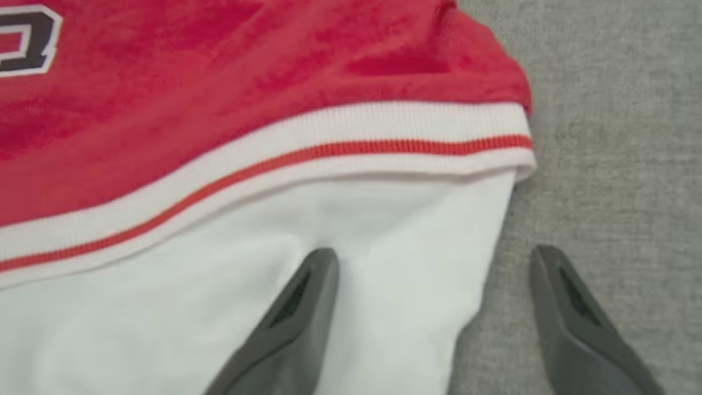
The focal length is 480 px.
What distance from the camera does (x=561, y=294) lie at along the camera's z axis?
0.255 ft

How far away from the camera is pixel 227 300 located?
0.325 feet

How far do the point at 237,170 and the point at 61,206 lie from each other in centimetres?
4.6

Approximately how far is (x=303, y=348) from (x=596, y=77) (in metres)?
0.09

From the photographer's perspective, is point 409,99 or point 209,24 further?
point 209,24

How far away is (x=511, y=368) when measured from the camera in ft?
0.26

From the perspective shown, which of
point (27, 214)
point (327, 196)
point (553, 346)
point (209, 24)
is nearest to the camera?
point (553, 346)

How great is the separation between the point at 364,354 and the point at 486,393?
0.85 inches

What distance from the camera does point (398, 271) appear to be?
93mm

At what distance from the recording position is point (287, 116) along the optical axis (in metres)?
0.11

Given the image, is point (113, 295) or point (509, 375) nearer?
point (509, 375)

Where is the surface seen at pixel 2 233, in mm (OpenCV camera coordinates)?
(-80, 8, 123)

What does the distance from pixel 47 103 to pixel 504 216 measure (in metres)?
0.13

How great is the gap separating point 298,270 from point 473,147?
1.73 inches

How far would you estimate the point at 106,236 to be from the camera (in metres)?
0.12

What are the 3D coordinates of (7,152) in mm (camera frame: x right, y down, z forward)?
(-96, -13, 148)

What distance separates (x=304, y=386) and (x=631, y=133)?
0.276 ft

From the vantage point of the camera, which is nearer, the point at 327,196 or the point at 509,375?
the point at 509,375

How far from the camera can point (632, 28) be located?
0.391ft

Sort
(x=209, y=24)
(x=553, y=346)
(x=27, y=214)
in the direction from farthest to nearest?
1. (x=209, y=24)
2. (x=27, y=214)
3. (x=553, y=346)

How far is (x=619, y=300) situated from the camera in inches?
3.12

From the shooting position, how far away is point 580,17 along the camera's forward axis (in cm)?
12.8

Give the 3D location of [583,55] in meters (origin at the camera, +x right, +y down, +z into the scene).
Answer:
(0.060, -0.037, 0.118)
